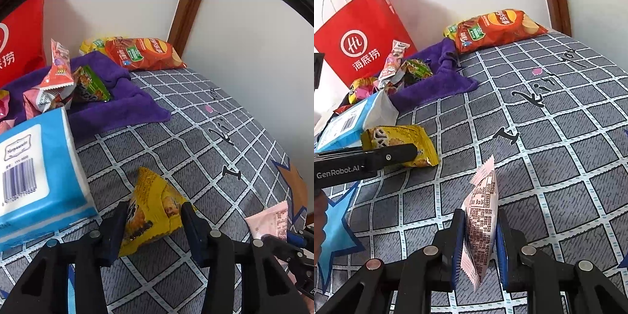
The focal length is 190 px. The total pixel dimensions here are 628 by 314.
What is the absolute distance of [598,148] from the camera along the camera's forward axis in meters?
0.139

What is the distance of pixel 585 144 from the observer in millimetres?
147

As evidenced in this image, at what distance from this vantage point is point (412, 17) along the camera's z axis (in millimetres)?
437

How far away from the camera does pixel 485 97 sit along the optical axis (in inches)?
9.41

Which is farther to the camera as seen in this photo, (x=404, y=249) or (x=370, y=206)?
(x=370, y=206)

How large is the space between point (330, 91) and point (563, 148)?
0.797 m

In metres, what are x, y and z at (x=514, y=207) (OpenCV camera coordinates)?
(0.033, 0.039, 0.135)

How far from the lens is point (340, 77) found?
43.2 cm

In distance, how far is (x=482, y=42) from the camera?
0.340m

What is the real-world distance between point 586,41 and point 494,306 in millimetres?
647

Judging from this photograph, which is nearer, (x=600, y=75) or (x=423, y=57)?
(x=600, y=75)

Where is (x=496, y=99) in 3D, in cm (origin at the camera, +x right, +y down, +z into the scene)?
(3.2, -7.3, 22.7)

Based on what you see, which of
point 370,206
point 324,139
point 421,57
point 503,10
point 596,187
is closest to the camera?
point 596,187

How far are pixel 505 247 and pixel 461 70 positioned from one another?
12.69 inches

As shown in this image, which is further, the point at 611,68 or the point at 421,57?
the point at 421,57

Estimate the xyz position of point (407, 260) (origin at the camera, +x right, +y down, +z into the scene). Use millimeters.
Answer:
(-28, 44, 68)

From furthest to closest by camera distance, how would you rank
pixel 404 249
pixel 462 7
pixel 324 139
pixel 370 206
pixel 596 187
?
pixel 462 7
pixel 324 139
pixel 370 206
pixel 404 249
pixel 596 187

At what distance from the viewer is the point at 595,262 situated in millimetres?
89

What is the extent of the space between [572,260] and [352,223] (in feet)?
0.756

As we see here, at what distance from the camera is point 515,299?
9.8 centimetres

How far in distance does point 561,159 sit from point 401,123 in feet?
0.776

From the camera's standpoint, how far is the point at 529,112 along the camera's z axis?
0.198m

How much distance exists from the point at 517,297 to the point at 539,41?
42.1 cm
